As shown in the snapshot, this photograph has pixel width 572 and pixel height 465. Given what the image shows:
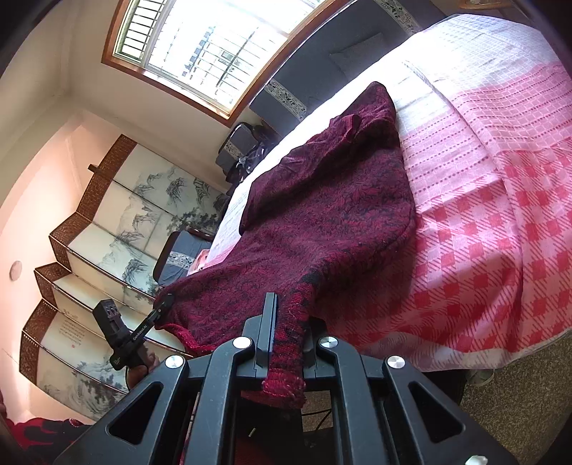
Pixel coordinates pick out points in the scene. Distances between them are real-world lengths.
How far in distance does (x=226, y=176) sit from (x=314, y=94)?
119.5 cm

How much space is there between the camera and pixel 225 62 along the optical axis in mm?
1387

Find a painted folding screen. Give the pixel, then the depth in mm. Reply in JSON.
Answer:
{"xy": [107, 250], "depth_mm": 1561}

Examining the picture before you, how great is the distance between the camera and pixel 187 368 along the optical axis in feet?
0.22

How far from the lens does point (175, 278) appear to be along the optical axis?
1.62 meters

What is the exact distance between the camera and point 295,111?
1335mm

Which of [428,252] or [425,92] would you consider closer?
[428,252]

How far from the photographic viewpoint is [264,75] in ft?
4.19

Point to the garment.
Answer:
[322,222]

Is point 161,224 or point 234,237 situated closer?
point 234,237

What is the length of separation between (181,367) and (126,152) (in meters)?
2.55

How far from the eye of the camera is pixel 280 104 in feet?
4.37

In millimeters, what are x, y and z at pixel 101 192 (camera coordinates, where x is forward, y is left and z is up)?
(1625, 1870, 511)

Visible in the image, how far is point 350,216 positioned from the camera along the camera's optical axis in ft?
0.70

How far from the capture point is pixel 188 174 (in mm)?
2125

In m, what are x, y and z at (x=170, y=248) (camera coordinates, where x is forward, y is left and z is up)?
(1.693, 0.972, -0.049)

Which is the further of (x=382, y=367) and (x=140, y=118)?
(x=140, y=118)

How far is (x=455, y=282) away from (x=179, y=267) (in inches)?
72.42

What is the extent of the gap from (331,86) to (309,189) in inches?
47.30
